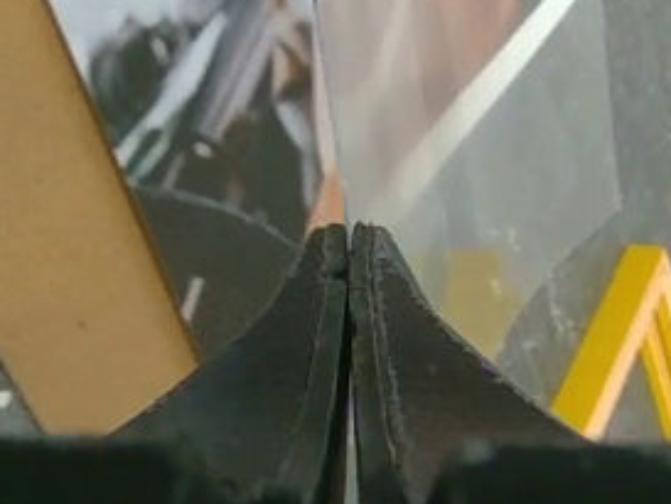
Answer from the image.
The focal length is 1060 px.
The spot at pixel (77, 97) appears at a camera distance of 24.4 cm.
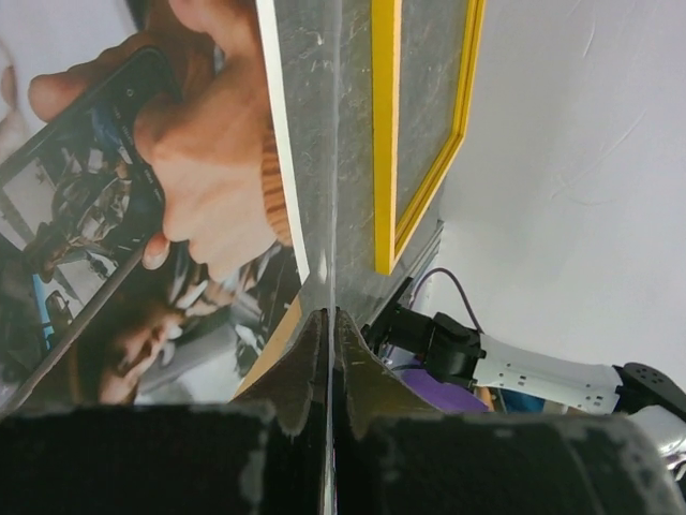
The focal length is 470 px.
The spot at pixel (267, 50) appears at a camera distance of 25.7 cm.
